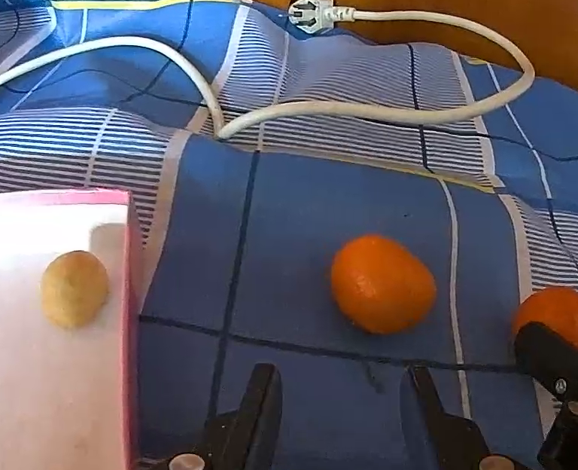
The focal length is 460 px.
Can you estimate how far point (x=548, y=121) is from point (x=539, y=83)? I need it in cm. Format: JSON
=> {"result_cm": 5.1}
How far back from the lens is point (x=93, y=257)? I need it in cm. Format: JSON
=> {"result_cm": 16.0}
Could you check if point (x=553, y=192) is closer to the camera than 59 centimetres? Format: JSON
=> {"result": true}
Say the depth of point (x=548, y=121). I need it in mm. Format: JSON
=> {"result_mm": 297}
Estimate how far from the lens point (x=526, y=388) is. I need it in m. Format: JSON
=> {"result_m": 0.170}
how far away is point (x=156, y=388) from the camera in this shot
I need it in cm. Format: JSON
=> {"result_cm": 15.4}
